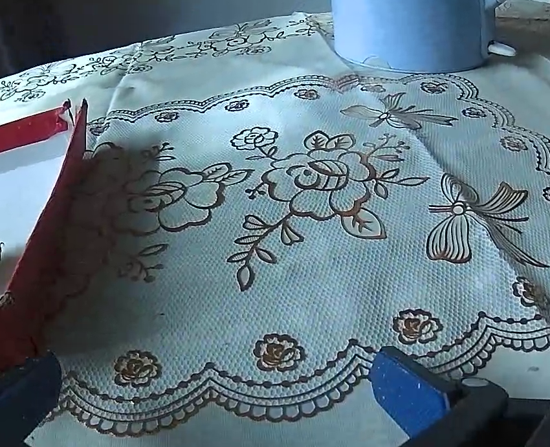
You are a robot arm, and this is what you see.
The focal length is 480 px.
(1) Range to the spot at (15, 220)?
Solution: 253 mm.
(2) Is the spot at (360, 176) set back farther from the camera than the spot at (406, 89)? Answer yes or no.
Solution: No.
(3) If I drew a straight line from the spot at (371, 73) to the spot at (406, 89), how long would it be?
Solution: 44 mm.
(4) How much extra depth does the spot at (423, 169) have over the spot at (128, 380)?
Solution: 86 mm.
